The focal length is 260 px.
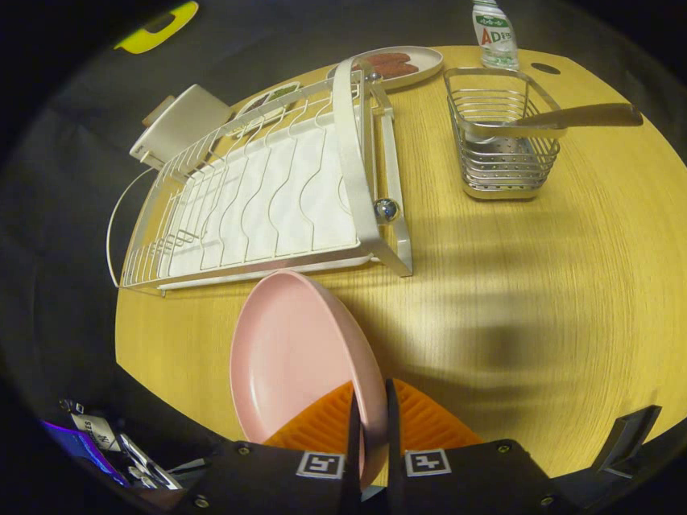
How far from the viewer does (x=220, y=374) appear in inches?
9.88

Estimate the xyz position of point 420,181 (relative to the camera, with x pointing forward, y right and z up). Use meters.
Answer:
(0.235, 0.070, 0.085)

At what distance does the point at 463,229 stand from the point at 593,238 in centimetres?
11.9

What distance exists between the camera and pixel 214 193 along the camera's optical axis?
0.371 meters

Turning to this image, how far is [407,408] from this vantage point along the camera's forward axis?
0.098 metres

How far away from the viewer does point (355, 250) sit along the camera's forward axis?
14.1cm

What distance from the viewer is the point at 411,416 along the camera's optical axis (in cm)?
9.1

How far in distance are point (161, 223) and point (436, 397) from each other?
0.564 m

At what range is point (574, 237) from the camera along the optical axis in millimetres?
152

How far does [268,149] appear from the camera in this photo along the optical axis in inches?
13.77

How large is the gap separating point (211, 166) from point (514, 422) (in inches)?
21.51

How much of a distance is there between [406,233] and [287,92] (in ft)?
1.508

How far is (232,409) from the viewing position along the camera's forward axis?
0.745 ft

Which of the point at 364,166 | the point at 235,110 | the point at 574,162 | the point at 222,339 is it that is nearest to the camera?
the point at 364,166

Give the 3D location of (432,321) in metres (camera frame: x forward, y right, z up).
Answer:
(0.180, 0.064, -0.053)

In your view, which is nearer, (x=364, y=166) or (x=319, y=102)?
(x=364, y=166)

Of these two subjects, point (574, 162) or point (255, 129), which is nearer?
point (574, 162)

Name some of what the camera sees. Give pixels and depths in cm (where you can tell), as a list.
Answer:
- rack (271, 189): 31.2 cm
- plate (291, 358)
